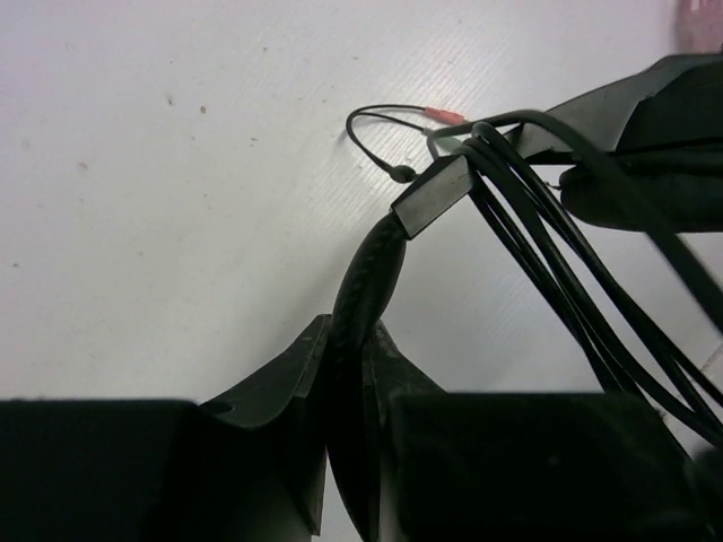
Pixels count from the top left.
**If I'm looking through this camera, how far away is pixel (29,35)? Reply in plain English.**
It's roughly 34.4 cm from the lens.

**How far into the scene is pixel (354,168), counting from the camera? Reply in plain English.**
About 36.6 cm.

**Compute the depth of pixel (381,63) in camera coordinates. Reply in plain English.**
Estimated at 36.0 cm.

